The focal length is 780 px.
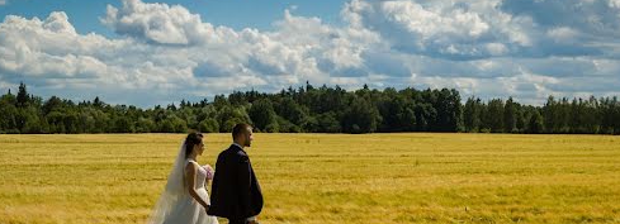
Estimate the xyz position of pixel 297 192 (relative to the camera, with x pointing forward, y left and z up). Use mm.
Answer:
(25246, 404, -2642)

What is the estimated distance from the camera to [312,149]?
223ft

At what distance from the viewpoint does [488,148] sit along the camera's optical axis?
2895 inches

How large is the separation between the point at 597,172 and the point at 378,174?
10.7m

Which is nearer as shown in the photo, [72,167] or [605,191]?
[605,191]

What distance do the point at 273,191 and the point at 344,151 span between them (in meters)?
39.3

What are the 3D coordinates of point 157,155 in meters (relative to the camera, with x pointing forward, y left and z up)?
(57.08, 11.01, -3.15)

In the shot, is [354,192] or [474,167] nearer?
[354,192]

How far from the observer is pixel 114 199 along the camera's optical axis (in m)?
22.6

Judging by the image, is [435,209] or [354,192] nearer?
[435,209]

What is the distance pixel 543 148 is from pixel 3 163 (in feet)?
159

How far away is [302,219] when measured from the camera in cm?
1721

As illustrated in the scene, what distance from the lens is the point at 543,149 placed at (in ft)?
229

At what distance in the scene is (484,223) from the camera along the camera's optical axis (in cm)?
1638

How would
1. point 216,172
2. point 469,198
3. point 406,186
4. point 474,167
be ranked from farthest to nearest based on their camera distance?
point 474,167 → point 406,186 → point 469,198 → point 216,172

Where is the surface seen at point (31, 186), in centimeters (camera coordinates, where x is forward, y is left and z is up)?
(2845, 1000, -271)

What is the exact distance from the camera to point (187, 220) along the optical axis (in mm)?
13682

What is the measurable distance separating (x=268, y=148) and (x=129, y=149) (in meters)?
11.9

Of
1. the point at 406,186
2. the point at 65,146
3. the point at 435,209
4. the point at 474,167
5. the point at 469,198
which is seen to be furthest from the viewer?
the point at 65,146

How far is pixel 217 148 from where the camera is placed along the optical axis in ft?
220

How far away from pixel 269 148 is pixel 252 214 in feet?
184

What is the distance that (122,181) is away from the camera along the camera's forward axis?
3086cm

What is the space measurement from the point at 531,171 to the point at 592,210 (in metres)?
19.4
